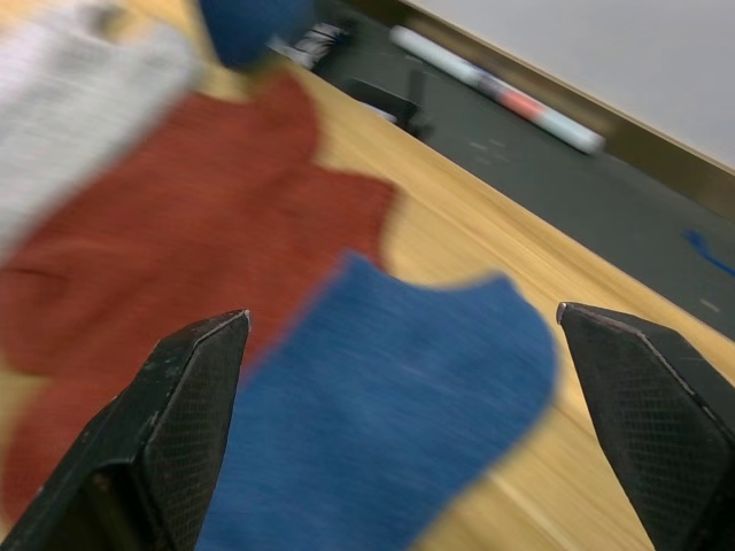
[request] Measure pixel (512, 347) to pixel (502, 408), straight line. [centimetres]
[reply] approx. 2.8 centimetres
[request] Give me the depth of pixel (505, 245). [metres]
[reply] approx. 0.222 metres
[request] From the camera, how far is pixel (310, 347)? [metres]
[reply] approx. 0.191 metres
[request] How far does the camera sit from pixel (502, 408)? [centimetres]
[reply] approx. 18.1 centimetres
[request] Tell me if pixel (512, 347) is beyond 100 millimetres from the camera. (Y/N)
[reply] Y
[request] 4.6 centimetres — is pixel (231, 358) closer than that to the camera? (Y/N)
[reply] N
